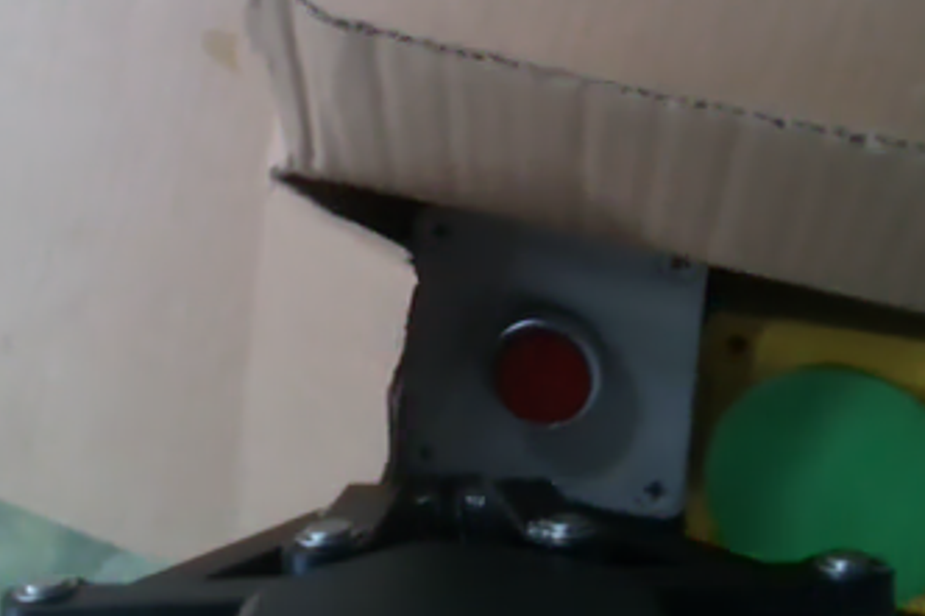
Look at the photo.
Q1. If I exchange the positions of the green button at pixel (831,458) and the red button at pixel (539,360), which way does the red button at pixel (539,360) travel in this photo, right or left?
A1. right

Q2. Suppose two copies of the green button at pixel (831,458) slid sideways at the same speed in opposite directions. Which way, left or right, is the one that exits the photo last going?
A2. left

